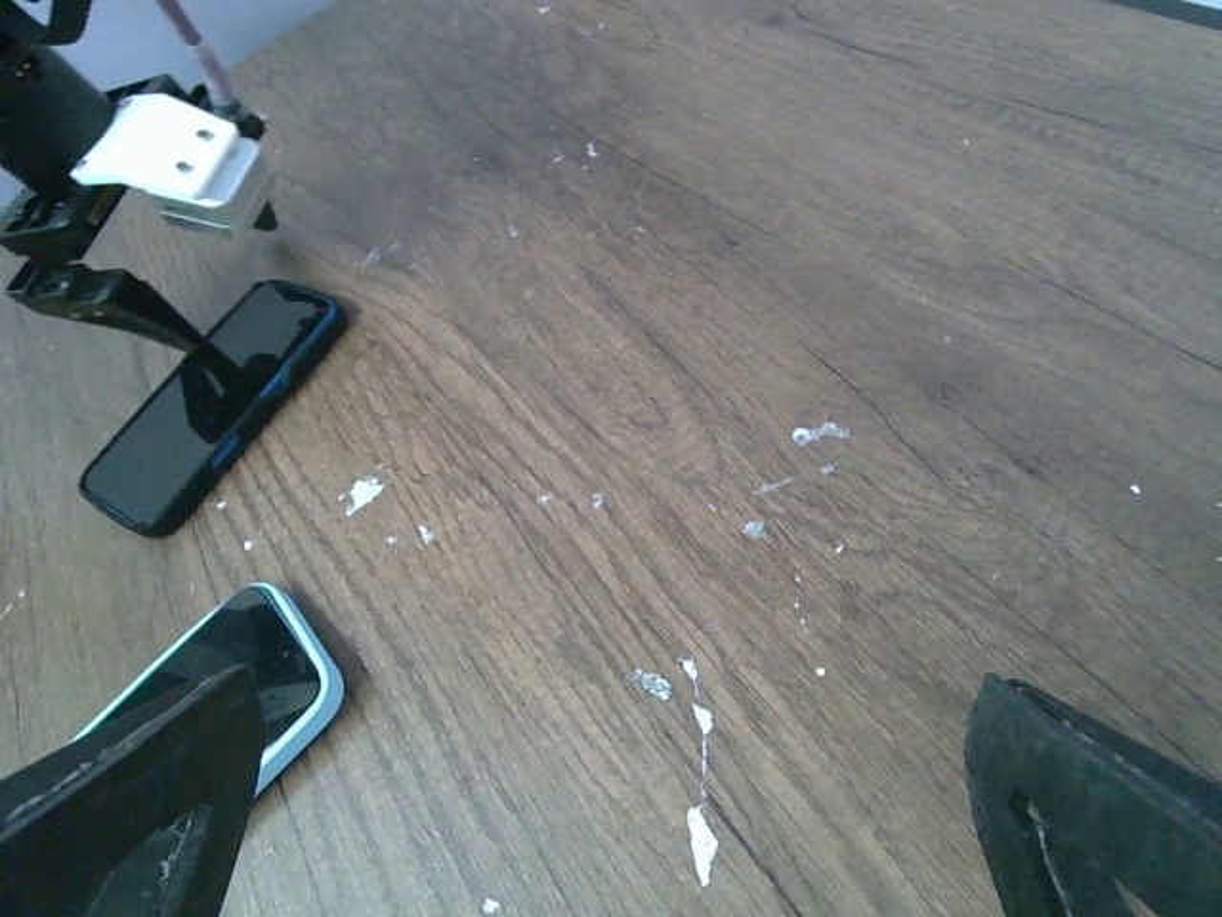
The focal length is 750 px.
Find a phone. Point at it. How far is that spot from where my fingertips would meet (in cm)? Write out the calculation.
Where the fingertips would meet: pixel (619, 727), depth ≈ 9.5 cm
Phone: pixel (193, 428), depth ≈ 37.1 cm
Ahead = object depth - fingertip depth = 37.1 - 9.5 = 27.6 cm
Right of the fingertips ≈ -20.9 cm
Down from the fingertips ≈ -4.9 cm
Distance = sqrt(ahead^2 + right^2 + down^2) = sqrt(27.6^2 + (-20.9)^2 + (-4.9)^2) = 35.0 cm
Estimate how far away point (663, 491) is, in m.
0.293
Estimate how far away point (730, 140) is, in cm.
39.9
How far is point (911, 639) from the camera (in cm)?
23.9
